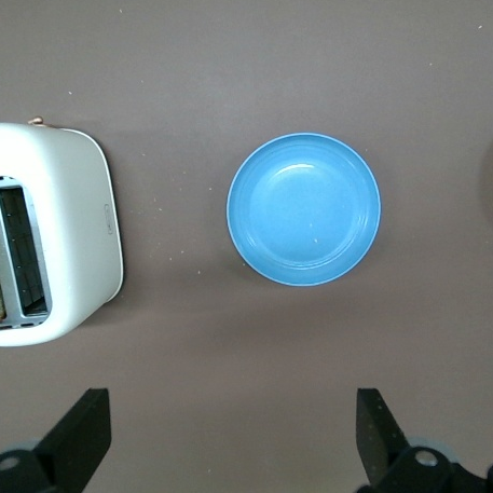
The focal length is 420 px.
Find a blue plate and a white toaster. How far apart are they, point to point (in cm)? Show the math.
Blue plate: pixel (304, 195), depth: about 55.3 cm
White toaster: pixel (38, 179), depth: about 39.3 cm
Offset across the image: about 26.8 cm
Depth offset = 55.3 - 39.3 = 16.0 cm
Distance = sqrt(offset across the image^2 + depth offset^2) = sqrt(26.8^2 + 16.0^2) = 31.2 cm
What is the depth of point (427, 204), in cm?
56.5
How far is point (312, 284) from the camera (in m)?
0.558
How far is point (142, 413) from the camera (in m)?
0.611
